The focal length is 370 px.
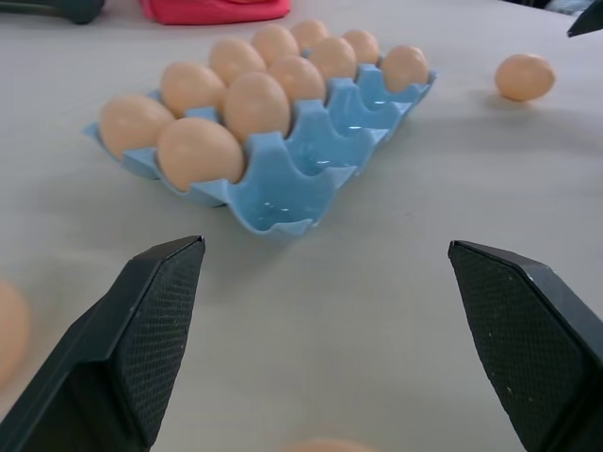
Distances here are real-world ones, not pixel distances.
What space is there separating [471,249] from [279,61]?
0.190m

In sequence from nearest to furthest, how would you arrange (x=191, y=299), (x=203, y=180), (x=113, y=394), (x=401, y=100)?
1. (x=113, y=394)
2. (x=191, y=299)
3. (x=203, y=180)
4. (x=401, y=100)

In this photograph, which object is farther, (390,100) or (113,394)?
(390,100)

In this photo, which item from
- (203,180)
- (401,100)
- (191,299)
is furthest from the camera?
(401,100)

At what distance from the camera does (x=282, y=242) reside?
7.59 inches

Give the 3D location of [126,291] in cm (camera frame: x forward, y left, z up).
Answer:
(6.6, 3.1, -1.2)

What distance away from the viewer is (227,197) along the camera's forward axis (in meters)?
0.170

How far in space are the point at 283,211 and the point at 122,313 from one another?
13.5 centimetres

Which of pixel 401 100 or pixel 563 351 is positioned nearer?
pixel 563 351

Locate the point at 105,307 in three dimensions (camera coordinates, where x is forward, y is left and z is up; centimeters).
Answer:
(6.3, 3.3, -1.4)

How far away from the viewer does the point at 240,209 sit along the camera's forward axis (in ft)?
0.590

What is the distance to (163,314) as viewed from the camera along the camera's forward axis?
0.073 meters

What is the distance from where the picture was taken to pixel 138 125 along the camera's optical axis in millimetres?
195

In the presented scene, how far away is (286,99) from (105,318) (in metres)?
0.183

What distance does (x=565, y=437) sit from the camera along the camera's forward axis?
6.0 cm

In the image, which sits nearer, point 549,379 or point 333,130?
point 549,379

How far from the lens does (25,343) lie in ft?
0.469

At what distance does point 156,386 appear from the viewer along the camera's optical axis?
0.069m

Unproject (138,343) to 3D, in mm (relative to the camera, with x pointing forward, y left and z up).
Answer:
(63, 28, -20)

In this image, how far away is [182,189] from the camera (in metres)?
0.186

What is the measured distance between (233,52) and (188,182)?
0.378 ft

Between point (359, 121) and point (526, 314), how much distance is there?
0.204 metres
